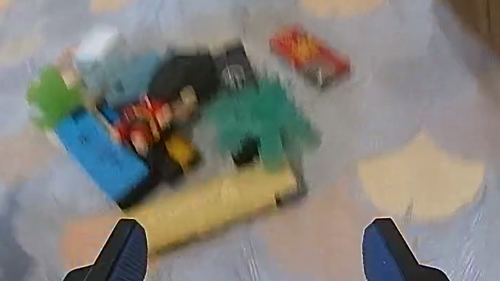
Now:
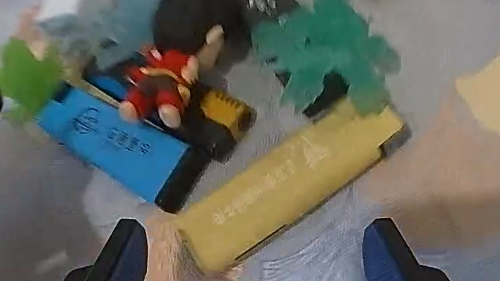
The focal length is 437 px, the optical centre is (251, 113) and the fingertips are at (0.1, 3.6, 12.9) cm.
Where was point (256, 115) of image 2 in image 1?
[204, 158]
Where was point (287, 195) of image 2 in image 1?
[201, 216]
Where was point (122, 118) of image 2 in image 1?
[112, 141]
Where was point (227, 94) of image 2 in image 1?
[189, 140]
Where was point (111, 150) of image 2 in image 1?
[100, 162]
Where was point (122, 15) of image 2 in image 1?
[133, 68]
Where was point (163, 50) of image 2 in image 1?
[151, 99]
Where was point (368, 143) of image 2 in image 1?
[268, 193]
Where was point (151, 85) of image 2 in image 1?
[134, 121]
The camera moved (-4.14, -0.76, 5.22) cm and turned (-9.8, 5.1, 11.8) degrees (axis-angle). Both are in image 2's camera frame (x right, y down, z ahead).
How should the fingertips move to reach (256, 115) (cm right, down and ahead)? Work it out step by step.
Same point in image 1: (204, 158)
Lens distortion: small
Without the rotation = (204, 158) rotated by (9.8, -5.1, -11.8) degrees = (167, 96)
Parallax in x = 167 - 256 = -89 px
Pixels from centre = 167 - 251 = -84 px
Depth = (focal length * move right - pixels from centre * move ahead) / parallax = (437 * (-4.14) - (-84) * 5.22) / (-89) = (-1809.18 - (-438.48)) / (-89) = -1370.7 / (-89) = 15.4 cm
Right of the camera = (x - centre x) * depth / focal length = (256 - 251) * 15.4 / 437 = 0.2 cm
Down from the camera = (y - centre y) * depth / focal length = (115 - 113) * 15.4 / 437 = 0.1 cm
From the fingertips = (right, down, depth) - fingertips = (0.2, 0.1, 15.4) - (0.1, 3.6, 12.9) = (0.1, -3.5, 2.5) cm
Is that point where the fingertips would close? no
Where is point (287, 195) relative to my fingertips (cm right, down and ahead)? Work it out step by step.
Same point in image 1: (201, 216)
Lens distortion: small
Without the rotation = (201, 216) rotated by (9.8, -5.1, -11.8) degrees = (178, 152)
Parallax in x = 178 - 287 = -109 px
Pixels from centre = 178 - 251 = -73 px
Depth = (focal length * move right - pixels from centre * move ahead) / parallax = (437 * (-4.14) - (-73) * 5.22) / (-109) = (-1809.18 - (-381.06)) / (-109) = -1428.12 / (-109) = 13.1 cm
Right of the camera = (x - centre x) * depth / focal length = (287 - 251) * 13.1 / 437 = 1.1 cm
Down from the camera = (y - centre y) * depth / focal length = (195 - 113) * 13.1 / 437 = 2.5 cm
From the fingertips = (right, down, depth) - fingertips = (1.1, 2.5, 13.1) - (0.1, 3.6, 12.9) = (1.0, -1.1, 0.2) cm
Is that point where the fingertips would close? maybe
